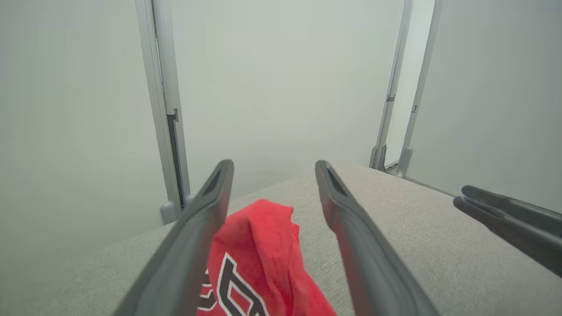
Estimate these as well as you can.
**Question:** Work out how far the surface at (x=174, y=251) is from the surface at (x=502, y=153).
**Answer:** 47in

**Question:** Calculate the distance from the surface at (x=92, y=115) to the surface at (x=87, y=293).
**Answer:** 15in

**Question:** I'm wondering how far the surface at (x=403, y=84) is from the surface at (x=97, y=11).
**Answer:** 48in

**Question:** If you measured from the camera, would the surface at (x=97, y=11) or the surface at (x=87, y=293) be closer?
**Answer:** the surface at (x=87, y=293)

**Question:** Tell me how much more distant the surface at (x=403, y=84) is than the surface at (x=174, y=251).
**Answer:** 41in

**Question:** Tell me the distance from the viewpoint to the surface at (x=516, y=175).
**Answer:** 32in

